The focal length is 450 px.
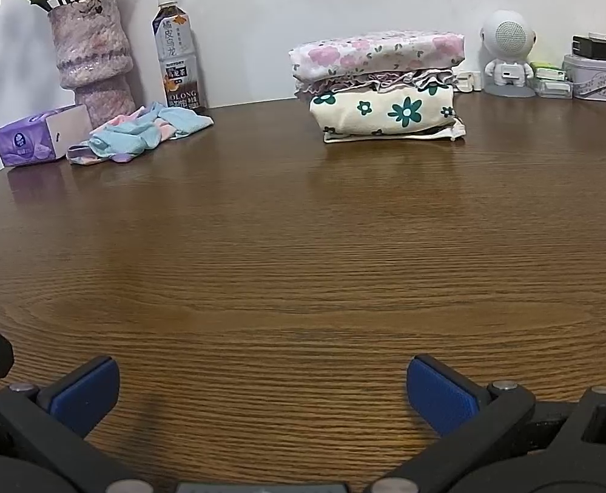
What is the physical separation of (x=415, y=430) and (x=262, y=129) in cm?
47.1

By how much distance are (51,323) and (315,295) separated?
155 millimetres

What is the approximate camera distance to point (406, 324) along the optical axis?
8.12 inches

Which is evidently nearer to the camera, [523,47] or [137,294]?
[137,294]

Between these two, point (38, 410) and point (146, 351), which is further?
point (146, 351)

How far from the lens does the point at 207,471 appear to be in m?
0.15

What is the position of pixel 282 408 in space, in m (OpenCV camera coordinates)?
(-0.007, 0.063, 0.171)

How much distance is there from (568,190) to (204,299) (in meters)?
0.28

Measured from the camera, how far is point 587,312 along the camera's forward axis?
0.19 m

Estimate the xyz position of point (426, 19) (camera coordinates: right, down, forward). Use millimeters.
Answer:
(205, -362, 647)

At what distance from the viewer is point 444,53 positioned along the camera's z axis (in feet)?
1.32

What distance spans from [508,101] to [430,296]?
19.39 inches

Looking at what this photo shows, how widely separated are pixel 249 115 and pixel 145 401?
0.54m

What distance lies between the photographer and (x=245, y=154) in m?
0.47

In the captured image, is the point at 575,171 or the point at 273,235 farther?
the point at 575,171

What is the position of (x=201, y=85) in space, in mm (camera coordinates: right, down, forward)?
(-177, -287, 760)

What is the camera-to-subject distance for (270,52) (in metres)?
0.72

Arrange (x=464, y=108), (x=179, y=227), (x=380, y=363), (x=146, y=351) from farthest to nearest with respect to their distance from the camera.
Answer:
(x=464, y=108) > (x=179, y=227) > (x=146, y=351) > (x=380, y=363)

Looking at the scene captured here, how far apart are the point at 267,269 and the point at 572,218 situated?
21.0cm

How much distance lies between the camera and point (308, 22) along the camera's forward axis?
0.68m

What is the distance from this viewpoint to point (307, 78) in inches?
17.40

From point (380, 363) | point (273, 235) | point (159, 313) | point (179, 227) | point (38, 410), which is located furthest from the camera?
point (179, 227)

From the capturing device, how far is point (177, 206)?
0.37m
